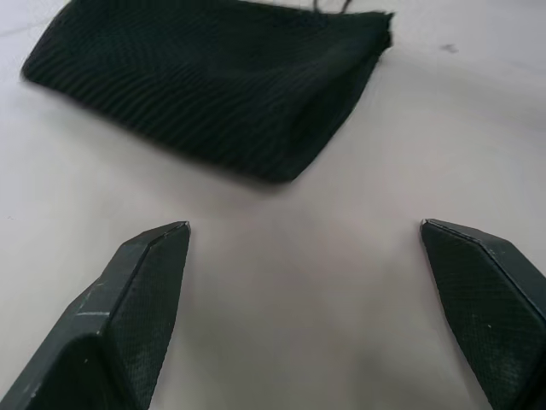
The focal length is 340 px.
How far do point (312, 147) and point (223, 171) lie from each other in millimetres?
32

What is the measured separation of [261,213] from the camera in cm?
10.8

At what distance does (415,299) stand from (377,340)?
0.02m

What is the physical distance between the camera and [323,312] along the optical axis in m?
0.09

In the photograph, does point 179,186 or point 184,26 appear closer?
point 179,186

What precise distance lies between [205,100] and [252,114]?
19mm

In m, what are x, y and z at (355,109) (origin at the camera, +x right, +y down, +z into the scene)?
(0.032, -0.038, 0.132)

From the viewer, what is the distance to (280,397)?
0.08 meters

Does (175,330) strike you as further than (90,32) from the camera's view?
No

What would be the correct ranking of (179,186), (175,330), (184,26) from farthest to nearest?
(184,26) > (179,186) > (175,330)

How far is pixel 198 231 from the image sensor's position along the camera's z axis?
107 mm

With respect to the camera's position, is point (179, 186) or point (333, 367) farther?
point (179, 186)

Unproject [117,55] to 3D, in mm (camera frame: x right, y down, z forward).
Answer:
(-64, -62, 136)

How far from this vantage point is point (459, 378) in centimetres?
8.2

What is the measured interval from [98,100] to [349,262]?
0.11m

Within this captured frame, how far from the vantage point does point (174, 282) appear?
83 millimetres

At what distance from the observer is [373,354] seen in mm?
86

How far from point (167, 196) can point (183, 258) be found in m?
0.03

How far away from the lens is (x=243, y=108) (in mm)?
107

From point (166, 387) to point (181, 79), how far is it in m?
0.10

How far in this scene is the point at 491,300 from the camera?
0.224ft

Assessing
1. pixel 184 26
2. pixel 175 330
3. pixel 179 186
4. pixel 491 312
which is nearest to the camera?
pixel 491 312

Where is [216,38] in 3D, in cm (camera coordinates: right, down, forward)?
(-2.5, -7.4, 14.6)
